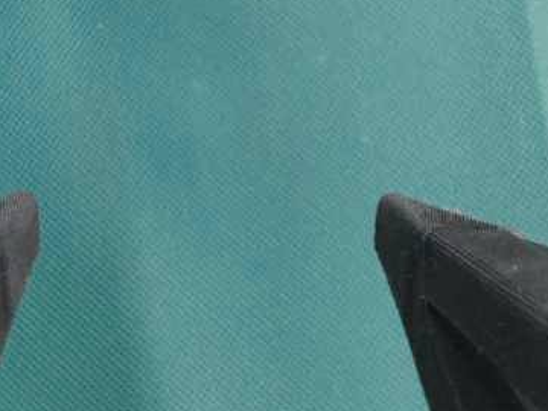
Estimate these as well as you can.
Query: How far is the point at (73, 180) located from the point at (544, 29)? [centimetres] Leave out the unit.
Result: 12.2
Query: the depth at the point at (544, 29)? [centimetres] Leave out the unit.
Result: 24.3
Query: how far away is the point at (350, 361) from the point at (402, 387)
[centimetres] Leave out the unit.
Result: 1.3
